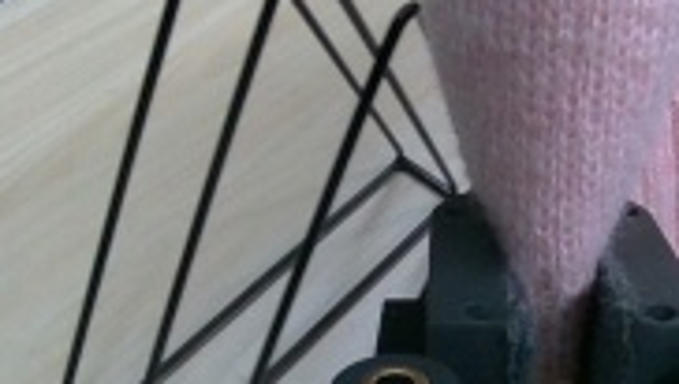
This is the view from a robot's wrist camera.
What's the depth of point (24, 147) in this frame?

About 389 millimeters.

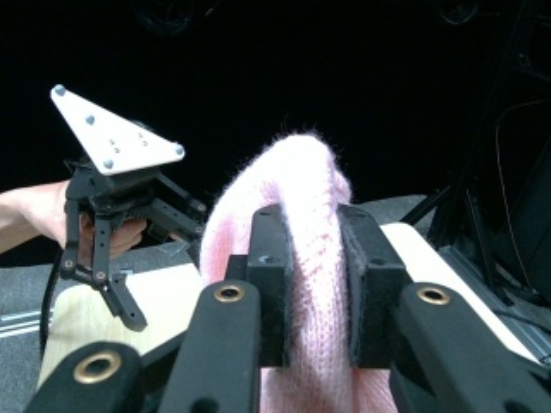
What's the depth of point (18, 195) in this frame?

About 332 millimeters.

